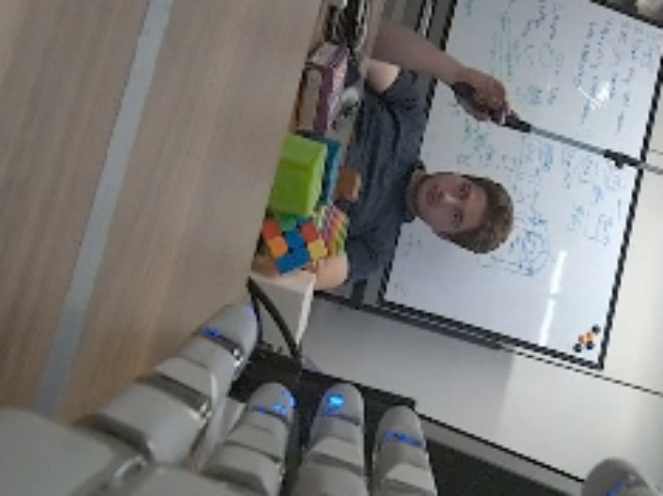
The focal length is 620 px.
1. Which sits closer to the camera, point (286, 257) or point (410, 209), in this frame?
Looks like point (286, 257).
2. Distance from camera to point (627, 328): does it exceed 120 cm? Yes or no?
yes
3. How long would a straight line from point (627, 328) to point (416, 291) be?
roughly 83 cm
